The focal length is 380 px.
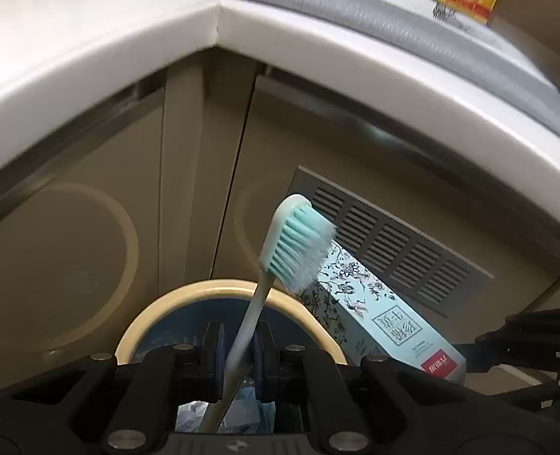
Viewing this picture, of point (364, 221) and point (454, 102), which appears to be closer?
point (454, 102)

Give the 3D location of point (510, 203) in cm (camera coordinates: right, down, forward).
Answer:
(20.1, -2.1, 28.5)

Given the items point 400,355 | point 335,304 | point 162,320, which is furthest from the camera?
point 162,320

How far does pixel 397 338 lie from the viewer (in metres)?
0.202

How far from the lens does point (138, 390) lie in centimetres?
7.5

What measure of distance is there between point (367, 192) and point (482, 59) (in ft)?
0.697

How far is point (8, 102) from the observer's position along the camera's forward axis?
0.438 ft

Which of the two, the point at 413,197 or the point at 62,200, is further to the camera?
the point at 413,197

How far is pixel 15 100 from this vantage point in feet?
0.449

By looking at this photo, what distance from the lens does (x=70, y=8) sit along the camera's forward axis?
0.214 m

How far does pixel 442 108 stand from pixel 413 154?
0.059 meters

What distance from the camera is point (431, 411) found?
6.7 cm

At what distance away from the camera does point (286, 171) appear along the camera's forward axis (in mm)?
370

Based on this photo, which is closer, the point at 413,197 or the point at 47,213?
the point at 47,213

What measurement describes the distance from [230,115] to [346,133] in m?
0.114

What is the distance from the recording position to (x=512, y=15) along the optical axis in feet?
1.934

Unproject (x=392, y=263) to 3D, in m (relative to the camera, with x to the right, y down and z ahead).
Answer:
(0.118, 0.037, 0.383)

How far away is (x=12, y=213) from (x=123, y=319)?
271 mm

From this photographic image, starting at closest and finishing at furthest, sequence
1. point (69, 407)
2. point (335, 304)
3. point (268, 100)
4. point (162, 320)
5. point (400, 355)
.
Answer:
point (69, 407), point (400, 355), point (335, 304), point (268, 100), point (162, 320)

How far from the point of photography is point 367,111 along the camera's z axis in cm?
29.6

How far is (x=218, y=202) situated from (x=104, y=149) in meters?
0.205

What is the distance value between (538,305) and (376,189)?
0.219 meters

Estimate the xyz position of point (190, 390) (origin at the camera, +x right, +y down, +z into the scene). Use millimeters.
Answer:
(-24, 45, 94)
